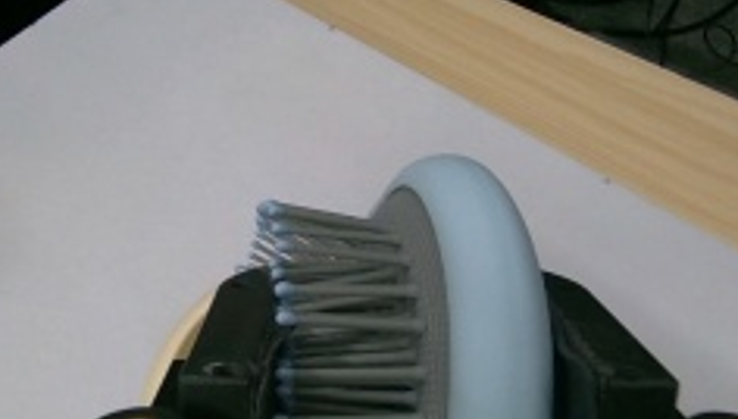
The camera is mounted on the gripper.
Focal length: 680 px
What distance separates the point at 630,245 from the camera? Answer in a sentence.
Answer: The camera is separated from the point at 630,245 by 309 mm.
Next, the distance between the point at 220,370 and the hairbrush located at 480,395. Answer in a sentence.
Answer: Measured point to point, the point at 220,370 and the hairbrush located at 480,395 are 29 mm apart.
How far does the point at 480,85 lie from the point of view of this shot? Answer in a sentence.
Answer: In camera coordinates, the point at 480,85 has a depth of 417 mm.
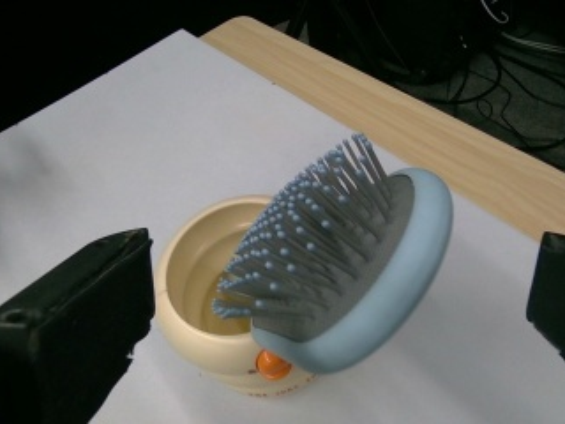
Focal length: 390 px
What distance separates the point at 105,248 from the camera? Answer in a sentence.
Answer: The camera is separated from the point at 105,248 by 77 mm.
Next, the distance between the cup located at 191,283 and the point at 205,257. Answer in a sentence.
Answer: Measured point to point, the cup located at 191,283 and the point at 205,257 are 18 mm apart.
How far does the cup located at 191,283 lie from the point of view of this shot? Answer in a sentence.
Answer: In camera coordinates, the cup located at 191,283 has a depth of 224 mm.
